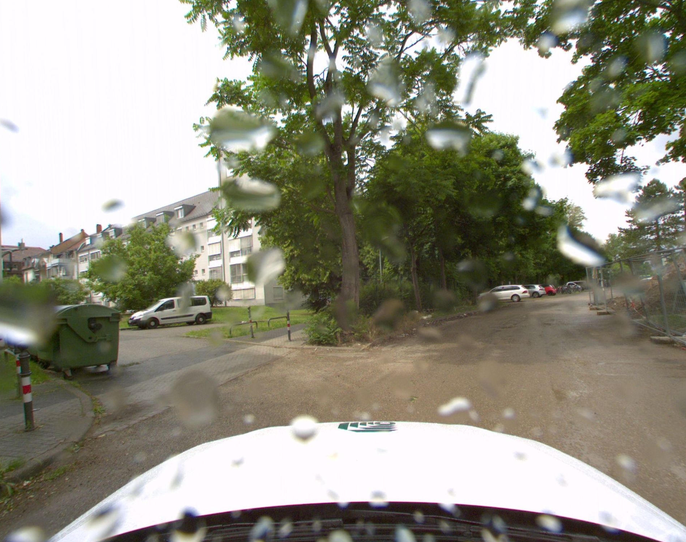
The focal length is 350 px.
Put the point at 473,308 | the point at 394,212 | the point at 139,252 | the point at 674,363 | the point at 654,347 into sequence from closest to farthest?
the point at 674,363 < the point at 654,347 < the point at 394,212 < the point at 473,308 < the point at 139,252

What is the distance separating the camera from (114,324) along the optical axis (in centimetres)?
742

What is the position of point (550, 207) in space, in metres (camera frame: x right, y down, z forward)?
(12.26, -3.67, 20.27)

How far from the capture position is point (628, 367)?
5.60 metres

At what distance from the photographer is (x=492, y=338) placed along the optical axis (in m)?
9.35

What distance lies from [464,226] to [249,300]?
30.0 metres

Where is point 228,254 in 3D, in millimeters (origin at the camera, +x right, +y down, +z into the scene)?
(-14216, -1964, 44570)

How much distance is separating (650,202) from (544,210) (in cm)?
5703

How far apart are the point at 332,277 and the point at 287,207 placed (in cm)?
1558

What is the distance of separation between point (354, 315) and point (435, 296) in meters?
12.6

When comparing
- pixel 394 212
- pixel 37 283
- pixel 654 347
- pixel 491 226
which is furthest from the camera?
pixel 37 283

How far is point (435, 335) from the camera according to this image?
1051cm

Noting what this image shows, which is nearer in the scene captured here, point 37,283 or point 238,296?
point 238,296

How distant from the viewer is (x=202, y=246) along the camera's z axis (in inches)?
1890

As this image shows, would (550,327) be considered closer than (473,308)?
Yes

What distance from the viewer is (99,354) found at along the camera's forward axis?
23.7 feet

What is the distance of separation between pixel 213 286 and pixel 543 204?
32.0m

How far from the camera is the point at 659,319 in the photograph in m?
9.45

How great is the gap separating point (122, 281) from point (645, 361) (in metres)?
31.4

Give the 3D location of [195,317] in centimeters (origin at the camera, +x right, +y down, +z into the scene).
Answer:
(-982, 310, 2388)

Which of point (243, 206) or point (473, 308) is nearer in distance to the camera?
point (243, 206)

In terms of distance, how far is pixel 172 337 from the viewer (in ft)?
46.9

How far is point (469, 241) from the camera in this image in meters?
21.3
